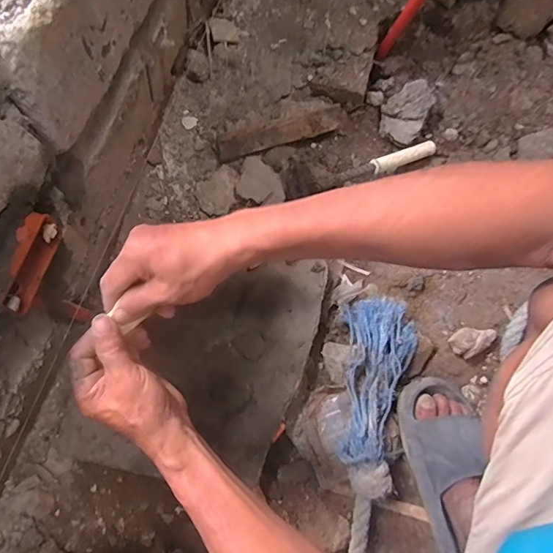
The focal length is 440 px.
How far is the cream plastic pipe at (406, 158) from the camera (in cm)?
78.9
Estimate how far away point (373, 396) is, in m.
0.633
